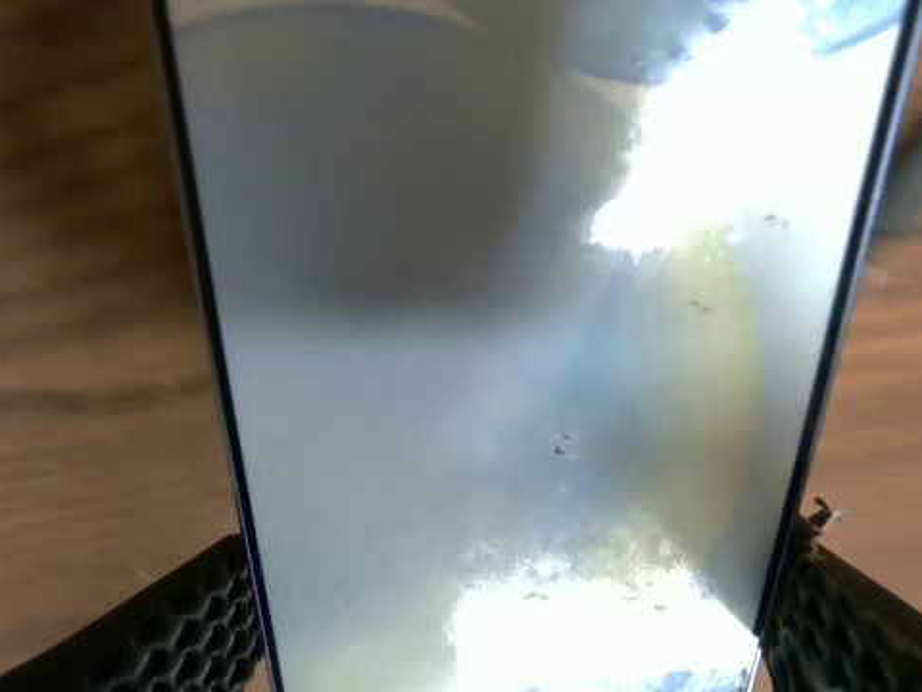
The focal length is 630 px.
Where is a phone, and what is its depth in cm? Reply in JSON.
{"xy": [533, 195], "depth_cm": 6.6}
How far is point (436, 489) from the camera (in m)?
0.081
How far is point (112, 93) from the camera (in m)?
0.089
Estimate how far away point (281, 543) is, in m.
0.084
